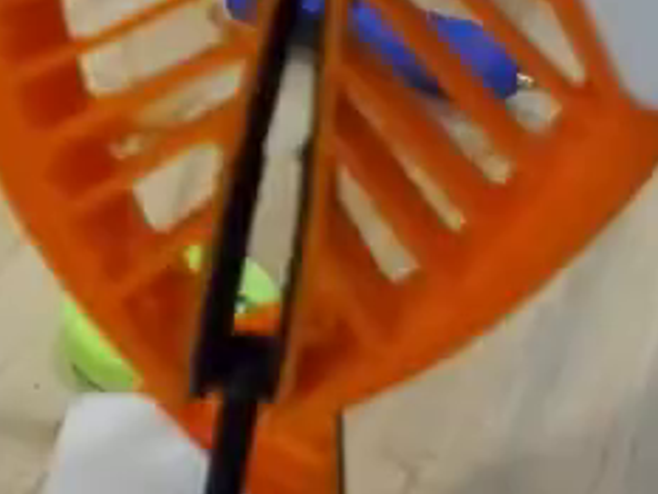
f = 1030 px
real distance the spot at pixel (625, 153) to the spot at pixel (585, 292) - 14in.
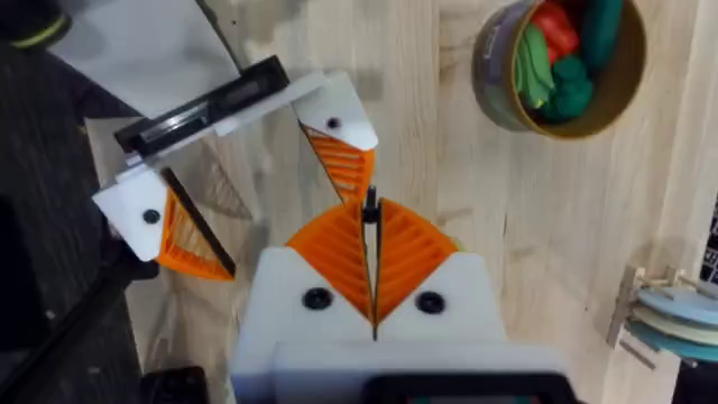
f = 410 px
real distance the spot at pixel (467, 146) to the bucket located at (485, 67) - 4in.
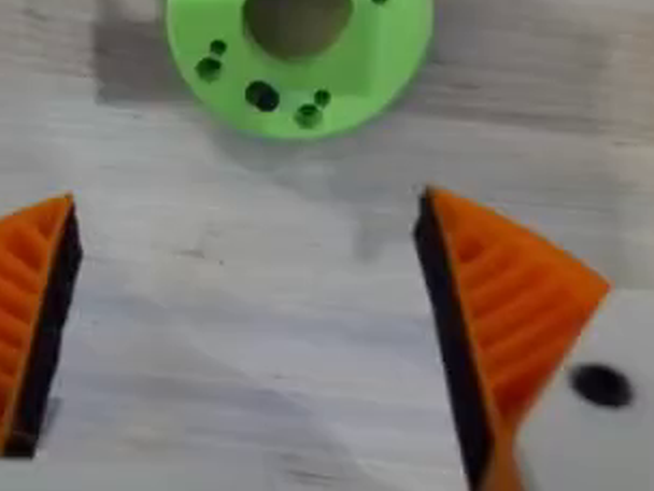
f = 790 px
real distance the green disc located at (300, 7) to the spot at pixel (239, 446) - 9in.
